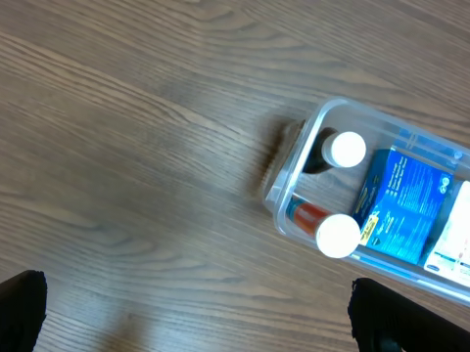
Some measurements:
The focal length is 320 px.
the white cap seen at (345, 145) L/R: right
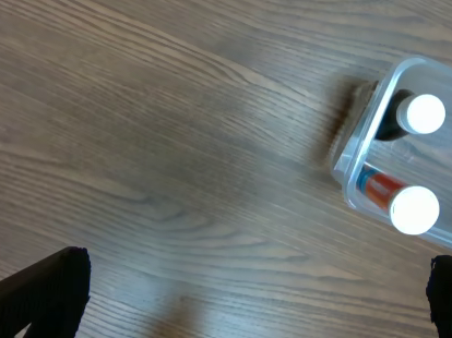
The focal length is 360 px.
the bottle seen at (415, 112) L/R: right
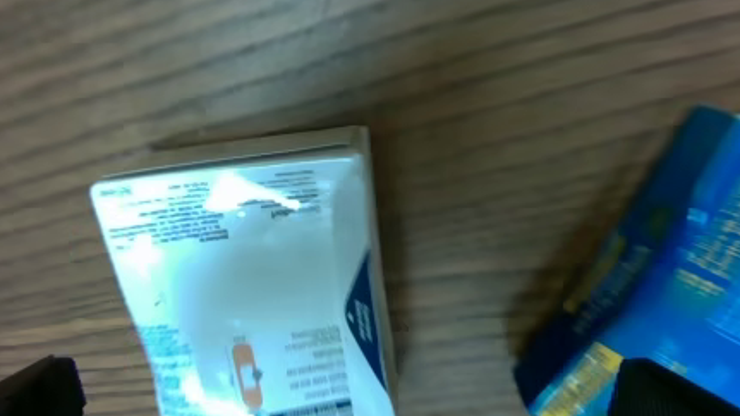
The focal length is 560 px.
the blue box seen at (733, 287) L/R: right
